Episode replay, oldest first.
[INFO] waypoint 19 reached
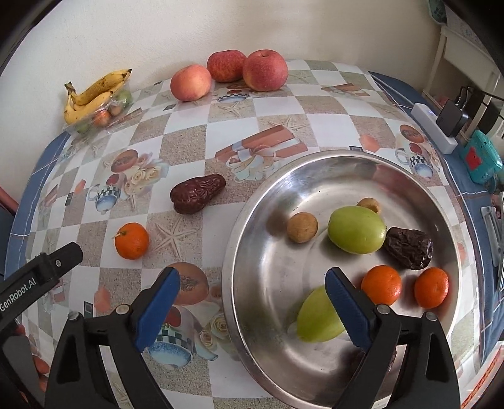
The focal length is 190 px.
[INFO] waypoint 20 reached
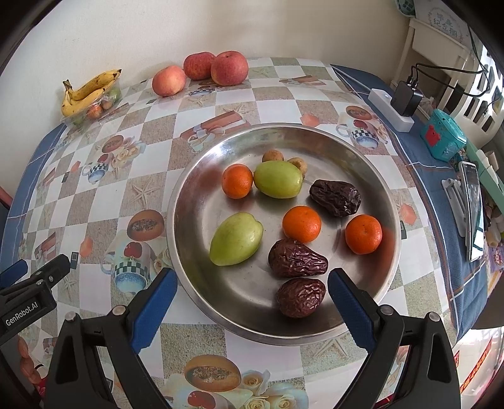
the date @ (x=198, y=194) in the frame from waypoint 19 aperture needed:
29 mm
